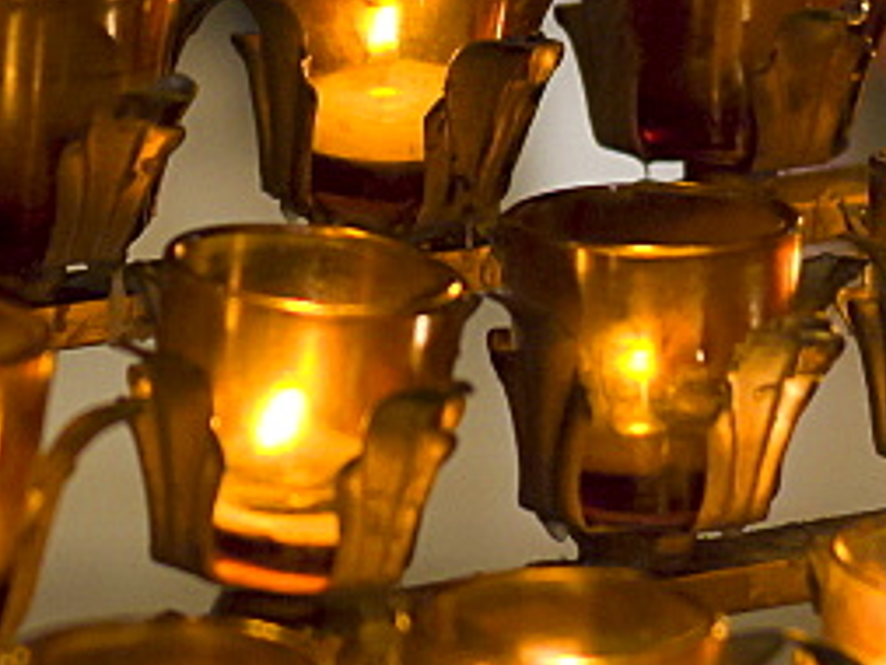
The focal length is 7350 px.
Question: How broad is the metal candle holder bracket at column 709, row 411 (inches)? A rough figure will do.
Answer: 2 in.

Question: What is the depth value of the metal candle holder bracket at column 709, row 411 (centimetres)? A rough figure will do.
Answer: 124 cm.

